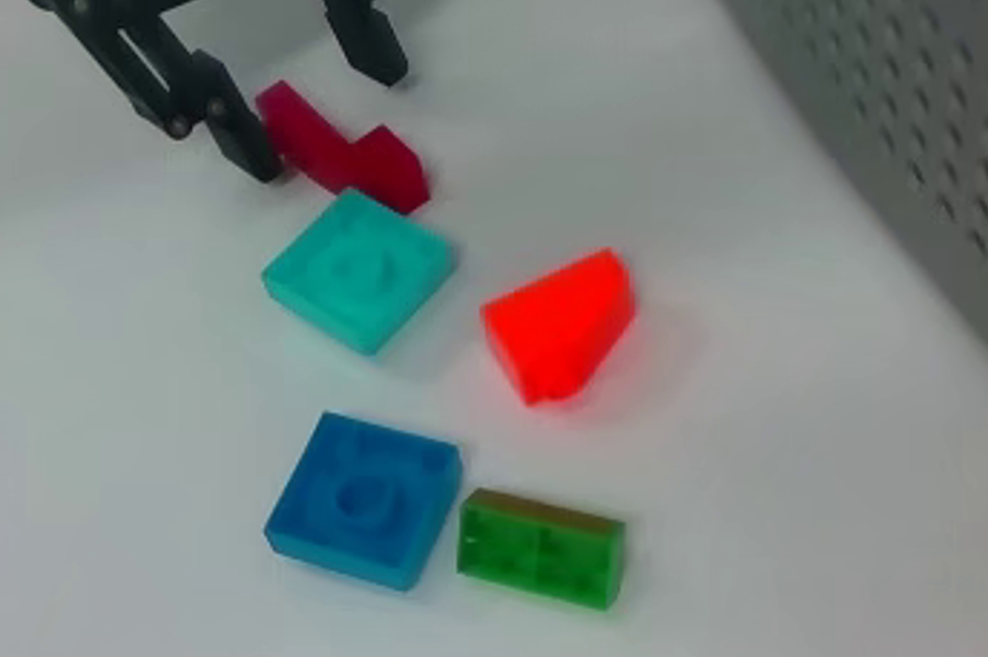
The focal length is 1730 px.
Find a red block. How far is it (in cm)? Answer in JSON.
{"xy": [555, 328], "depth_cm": 36.7}
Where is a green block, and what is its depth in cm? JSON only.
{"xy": [524, 543], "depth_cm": 34.3}
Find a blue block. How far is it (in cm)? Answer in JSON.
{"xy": [363, 506], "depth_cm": 35.8}
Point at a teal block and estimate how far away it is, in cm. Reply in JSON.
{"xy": [357, 276], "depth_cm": 39.5}
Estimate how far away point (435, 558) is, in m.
0.357
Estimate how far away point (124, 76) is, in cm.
38.3
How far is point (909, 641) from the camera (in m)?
0.323
